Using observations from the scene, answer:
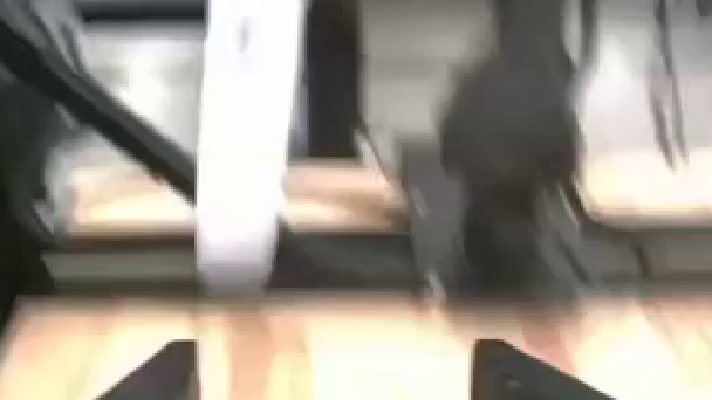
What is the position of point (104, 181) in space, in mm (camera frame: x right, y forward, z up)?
(-228, 665, 17)

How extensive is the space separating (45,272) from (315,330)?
0.21 m

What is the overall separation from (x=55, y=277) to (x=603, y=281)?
0.40 metres

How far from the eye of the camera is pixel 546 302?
55.8 cm

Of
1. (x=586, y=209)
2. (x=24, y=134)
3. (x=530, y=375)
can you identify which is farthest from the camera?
(x=586, y=209)

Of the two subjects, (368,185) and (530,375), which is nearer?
(530,375)

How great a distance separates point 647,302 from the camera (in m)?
0.57

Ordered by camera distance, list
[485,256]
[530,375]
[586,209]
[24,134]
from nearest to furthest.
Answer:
[530,375] → [24,134] → [485,256] → [586,209]

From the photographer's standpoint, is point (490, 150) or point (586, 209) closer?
point (490, 150)

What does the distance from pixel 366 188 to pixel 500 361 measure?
1.896ft

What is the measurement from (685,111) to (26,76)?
2634mm

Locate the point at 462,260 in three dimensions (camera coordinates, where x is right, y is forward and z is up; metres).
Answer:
(0.075, 0.563, -0.045)

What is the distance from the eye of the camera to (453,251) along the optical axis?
1.863ft

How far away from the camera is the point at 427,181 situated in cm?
63.4

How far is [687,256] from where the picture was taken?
58.9 cm

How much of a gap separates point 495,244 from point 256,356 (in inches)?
7.28

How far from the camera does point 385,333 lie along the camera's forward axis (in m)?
0.53

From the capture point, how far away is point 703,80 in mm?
2913

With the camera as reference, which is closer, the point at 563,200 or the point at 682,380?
the point at 682,380

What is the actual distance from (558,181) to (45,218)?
373 mm

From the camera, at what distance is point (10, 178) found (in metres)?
0.49

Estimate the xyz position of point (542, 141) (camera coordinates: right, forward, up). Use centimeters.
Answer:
(11.6, 50.3, 3.7)

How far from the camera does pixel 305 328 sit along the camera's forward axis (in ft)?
1.76
